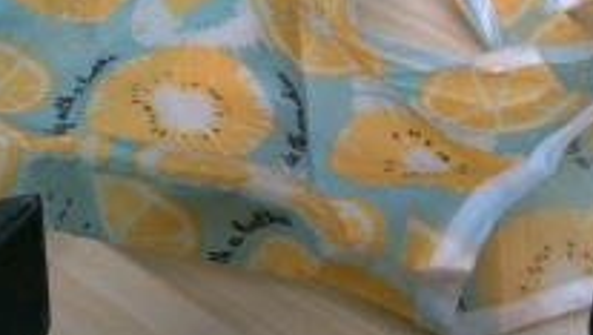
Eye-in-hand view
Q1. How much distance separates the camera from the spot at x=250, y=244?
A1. about 13.9 cm

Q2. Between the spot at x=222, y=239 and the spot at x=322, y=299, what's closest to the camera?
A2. the spot at x=222, y=239

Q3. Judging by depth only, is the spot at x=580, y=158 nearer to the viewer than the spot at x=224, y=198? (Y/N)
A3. N

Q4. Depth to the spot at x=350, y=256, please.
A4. about 13.3 cm

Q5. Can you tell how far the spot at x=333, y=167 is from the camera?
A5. about 15.9 cm

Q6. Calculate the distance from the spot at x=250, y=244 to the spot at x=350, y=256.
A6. about 2.3 cm

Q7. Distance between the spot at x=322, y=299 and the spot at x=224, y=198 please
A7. about 5.1 cm

